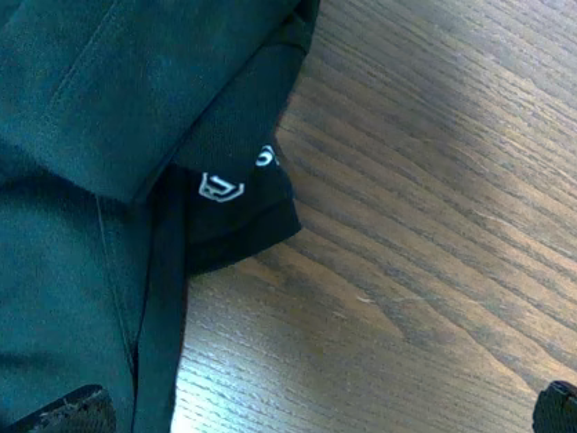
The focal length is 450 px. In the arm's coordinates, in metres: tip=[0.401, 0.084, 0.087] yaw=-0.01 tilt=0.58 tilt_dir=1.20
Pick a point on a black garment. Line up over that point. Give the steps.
Black garment: pixel (84, 184)
Where the gripper would land: (272, 346)
Gap right in the picture ≈ -0.068 m
Gap up in the picture ≈ 0.059 m
Picture right, in the arm's axes = (cos(yaw), sin(yaw)) = (cos(-0.01), sin(-0.01)) = (1.000, -0.010)
Picture up, in the arm's axes = (-sin(yaw), cos(yaw)) = (0.010, 1.000)
Move = gap right × picture right + gap up × picture up = -0.068 × (1.000, -0.010) + 0.059 × (0.010, 1.000) = (-0.067, 0.060) m
Target = tip + move = (0.401, 0.084) + (-0.067, 0.060) = (0.334, 0.144) m
Length of the move = √((-0.067)² + 0.060²) = 0.090 m
Already lined up (within 0.02 m)? 0.090 ≥ 0.02, so no
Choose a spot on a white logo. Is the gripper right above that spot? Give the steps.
White logo: pixel (217, 190)
Where the gripper would land: (272, 346)
Gap right in the picture ≈ -0.025 m
Gap up in the picture ≈ 0.063 m
Picture right, in the arm's axes = (cos(yaw), sin(yaw)) = (cos(-0.01), sin(-0.01)) = (1.000, -0.010)
Picture up, in the arm's axes = (-sin(yaw), cos(yaw)) = (0.010, 1.000)
Move = gap right × picture right + gap up × picture up = -0.025 × (1.000, -0.010) + 0.063 × (0.010, 1.000) = (-0.024, 0.063) m
Target = tip + move = (0.401, 0.084) + (-0.024, 0.063) = (0.377, 0.147) m
Length of the move = √((-0.024)² + 0.063²) = 0.067 m
Lined up (within 0.02 m)? 0.067 ≥ 0.02, so no
